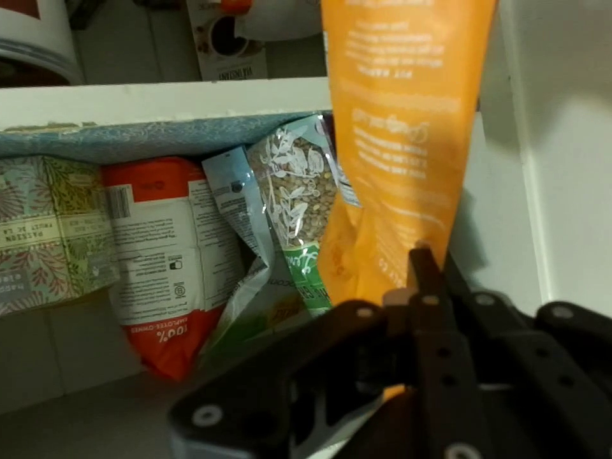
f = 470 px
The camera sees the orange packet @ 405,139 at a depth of 0.149 m.
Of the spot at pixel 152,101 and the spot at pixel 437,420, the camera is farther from the spot at pixel 152,101.
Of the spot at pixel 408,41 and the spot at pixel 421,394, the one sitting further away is the spot at pixel 408,41.
